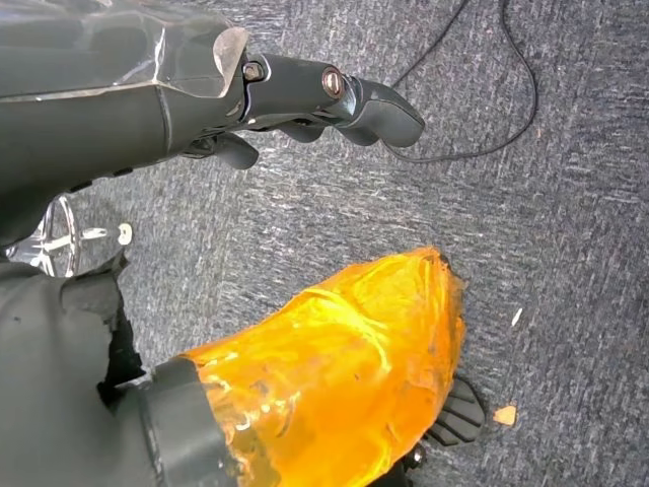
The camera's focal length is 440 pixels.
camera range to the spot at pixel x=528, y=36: 27.1 inches
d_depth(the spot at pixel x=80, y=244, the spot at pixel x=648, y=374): 20.8 inches
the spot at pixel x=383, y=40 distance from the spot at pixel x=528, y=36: 9.4 inches
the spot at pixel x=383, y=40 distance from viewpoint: 31.2 inches
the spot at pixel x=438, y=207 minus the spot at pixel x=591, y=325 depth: 3.9 inches
